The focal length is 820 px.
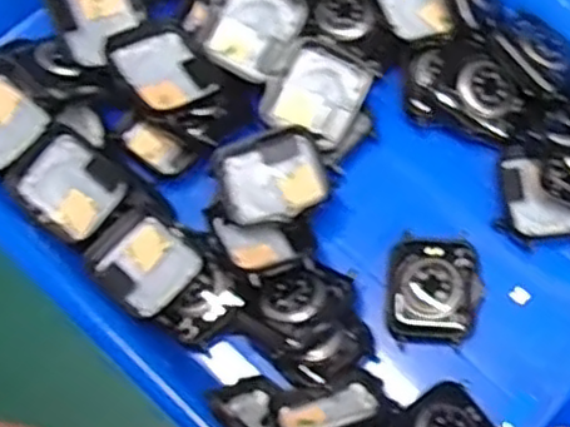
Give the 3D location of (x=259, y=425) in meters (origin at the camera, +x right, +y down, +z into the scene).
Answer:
(-0.009, 0.081, 0.315)

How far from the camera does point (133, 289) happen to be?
34.6 centimetres

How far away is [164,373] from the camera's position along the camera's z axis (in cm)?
33.9

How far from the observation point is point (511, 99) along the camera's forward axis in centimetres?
34.6

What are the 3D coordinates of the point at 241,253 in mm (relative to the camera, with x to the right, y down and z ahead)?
(-17, 17, 337)

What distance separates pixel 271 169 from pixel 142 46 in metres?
0.075

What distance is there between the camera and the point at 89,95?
36.9 centimetres

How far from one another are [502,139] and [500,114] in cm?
1.1

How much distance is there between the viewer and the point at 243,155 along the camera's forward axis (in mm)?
351

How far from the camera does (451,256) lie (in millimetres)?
327

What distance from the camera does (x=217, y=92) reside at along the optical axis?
36.2 centimetres

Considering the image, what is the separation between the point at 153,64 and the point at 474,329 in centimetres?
17.5

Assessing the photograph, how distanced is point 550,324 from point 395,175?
0.321ft

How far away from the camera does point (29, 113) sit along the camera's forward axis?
1.261 ft

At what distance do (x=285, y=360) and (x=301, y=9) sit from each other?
0.503 feet

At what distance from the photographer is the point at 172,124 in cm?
35.3

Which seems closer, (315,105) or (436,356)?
(436,356)

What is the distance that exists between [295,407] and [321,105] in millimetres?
130

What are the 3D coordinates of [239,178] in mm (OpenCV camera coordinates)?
(-17, -14, 351)
